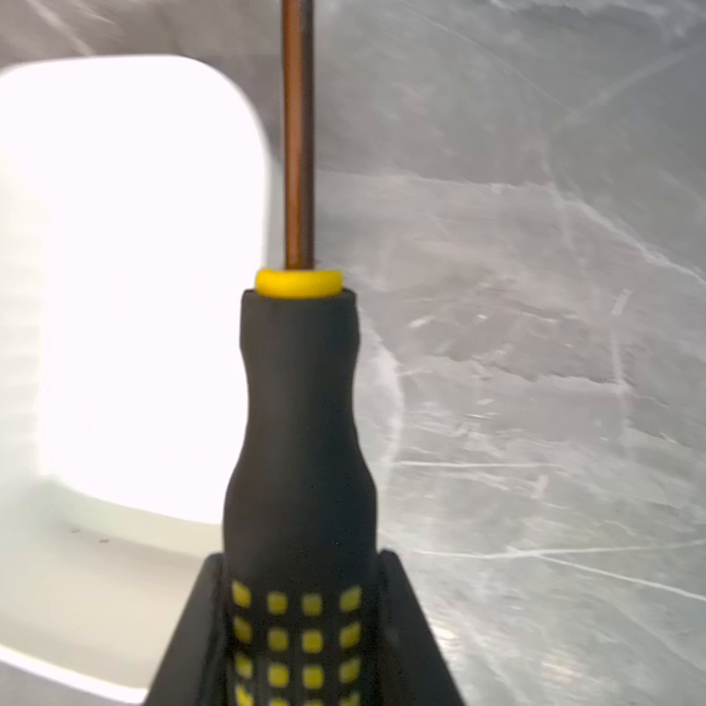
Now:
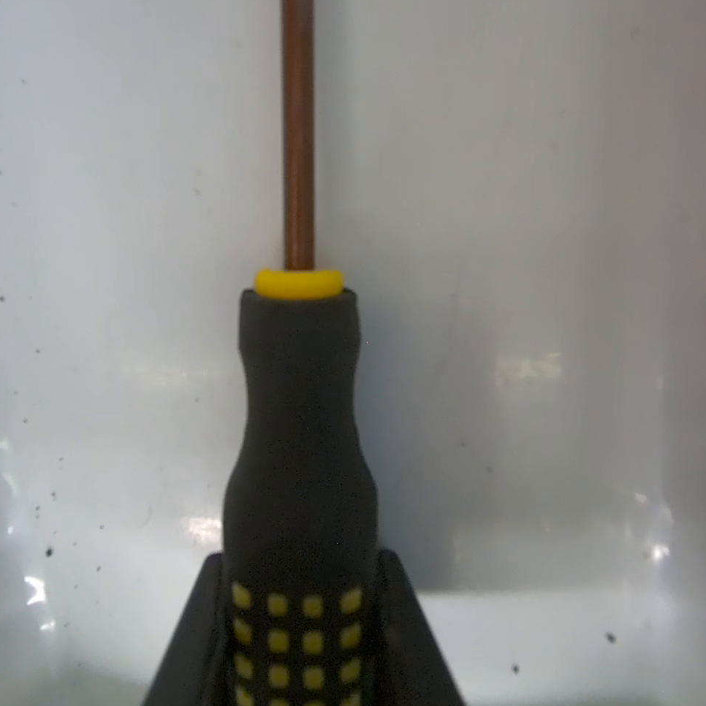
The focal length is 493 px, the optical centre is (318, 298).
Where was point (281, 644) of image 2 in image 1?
on the gripper
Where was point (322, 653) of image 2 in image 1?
on the gripper
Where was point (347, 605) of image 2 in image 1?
on the gripper
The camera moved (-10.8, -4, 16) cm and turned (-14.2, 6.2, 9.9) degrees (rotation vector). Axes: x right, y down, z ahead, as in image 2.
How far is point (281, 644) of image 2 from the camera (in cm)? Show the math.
In image 1: it moves with the camera, so can't triangulate
Estimated depth ≈ 6.7 cm
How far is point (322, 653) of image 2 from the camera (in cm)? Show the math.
In image 1: it moves with the camera, so can't triangulate
Estimated depth ≈ 6.7 cm
